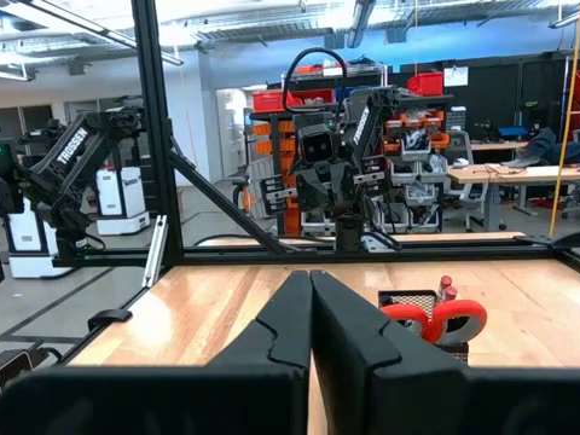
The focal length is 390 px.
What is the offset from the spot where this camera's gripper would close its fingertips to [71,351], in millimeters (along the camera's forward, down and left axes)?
(379, 155, 289)

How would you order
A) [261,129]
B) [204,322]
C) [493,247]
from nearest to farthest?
[204,322] < [493,247] < [261,129]

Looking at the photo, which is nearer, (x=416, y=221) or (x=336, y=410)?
(x=336, y=410)

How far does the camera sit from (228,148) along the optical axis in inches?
198.97

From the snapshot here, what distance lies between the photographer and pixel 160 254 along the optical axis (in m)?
0.739

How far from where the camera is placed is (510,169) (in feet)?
7.820

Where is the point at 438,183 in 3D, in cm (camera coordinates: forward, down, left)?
(232.3, -20.2, -86.2)

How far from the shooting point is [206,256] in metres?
0.797

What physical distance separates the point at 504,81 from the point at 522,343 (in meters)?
4.843

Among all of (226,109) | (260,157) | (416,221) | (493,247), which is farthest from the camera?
(226,109)

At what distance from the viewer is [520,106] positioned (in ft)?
14.768

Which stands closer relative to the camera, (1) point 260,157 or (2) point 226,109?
(1) point 260,157

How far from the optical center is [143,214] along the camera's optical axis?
13.813ft

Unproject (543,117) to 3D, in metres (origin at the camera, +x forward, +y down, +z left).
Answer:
(4.502, -1.122, -2.839)

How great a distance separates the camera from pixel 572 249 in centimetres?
71.6

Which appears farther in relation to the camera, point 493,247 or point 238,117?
point 238,117

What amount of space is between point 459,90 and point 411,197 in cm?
282.8

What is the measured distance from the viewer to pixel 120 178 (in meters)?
3.868

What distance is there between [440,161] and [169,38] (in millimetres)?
3921

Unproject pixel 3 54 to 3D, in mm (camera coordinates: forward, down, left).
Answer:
(4512, -1979, 3492)

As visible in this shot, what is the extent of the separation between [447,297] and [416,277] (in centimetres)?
43.1

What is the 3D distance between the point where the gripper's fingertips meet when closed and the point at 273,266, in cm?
66.6

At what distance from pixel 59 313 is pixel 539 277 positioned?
2.750 metres

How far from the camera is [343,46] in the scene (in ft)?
15.921

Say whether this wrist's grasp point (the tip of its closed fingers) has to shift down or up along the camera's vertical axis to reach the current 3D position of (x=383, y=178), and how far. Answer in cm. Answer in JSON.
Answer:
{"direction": "up", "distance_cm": 7.7}

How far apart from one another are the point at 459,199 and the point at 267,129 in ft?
5.451

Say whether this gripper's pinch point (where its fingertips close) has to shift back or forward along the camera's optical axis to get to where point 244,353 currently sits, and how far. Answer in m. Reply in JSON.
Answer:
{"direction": "back", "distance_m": 0.049}
